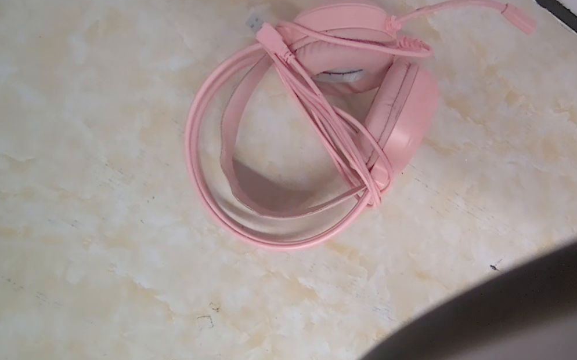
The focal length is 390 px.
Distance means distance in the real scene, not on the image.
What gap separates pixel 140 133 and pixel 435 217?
0.988ft

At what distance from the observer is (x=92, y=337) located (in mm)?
347

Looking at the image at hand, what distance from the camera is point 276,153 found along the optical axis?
39.3cm

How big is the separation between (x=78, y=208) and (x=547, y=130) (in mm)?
496

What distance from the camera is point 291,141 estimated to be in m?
0.40

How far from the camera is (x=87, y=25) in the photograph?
1.293ft

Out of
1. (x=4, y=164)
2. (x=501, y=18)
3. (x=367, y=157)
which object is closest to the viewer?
(x=367, y=157)

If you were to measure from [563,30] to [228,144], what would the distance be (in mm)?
417

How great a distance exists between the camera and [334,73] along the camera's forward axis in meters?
0.34

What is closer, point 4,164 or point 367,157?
point 367,157

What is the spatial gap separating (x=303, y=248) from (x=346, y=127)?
0.12 metres

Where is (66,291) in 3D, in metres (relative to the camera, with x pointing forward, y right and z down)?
(0.351, -0.190, 0.093)

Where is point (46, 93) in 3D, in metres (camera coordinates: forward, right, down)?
(0.380, -0.210, -0.068)

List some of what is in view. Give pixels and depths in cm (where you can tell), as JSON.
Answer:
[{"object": "padded headband", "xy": [230, 136], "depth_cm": 37.6}, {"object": "matte pink headset", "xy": [309, 128]}]

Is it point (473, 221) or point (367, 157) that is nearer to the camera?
point (367, 157)

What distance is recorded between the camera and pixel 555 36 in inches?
17.97

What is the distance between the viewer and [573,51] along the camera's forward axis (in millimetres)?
456

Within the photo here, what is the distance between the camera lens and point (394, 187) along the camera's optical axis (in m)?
0.40
